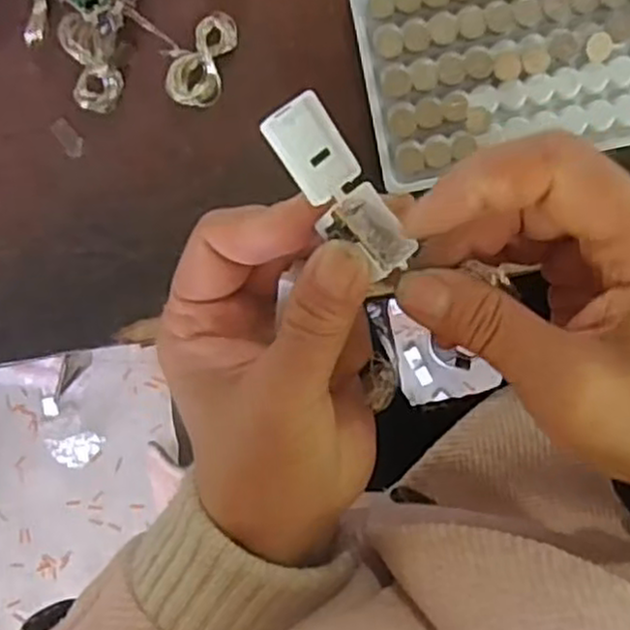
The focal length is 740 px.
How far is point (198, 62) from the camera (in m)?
0.310
